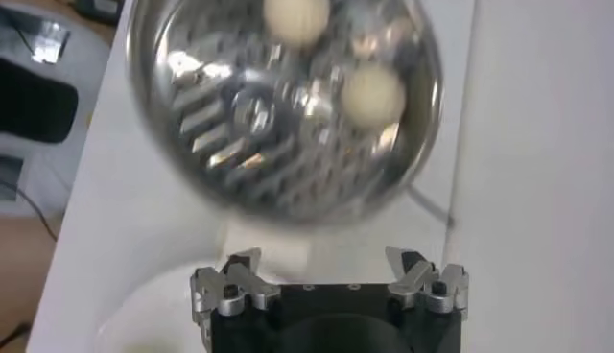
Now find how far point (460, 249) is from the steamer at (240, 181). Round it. 41 cm
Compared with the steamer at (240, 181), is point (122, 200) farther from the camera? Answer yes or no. yes
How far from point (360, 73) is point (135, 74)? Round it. 22 cm
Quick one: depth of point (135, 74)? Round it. 25 cm
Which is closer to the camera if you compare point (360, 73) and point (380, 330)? point (380, 330)
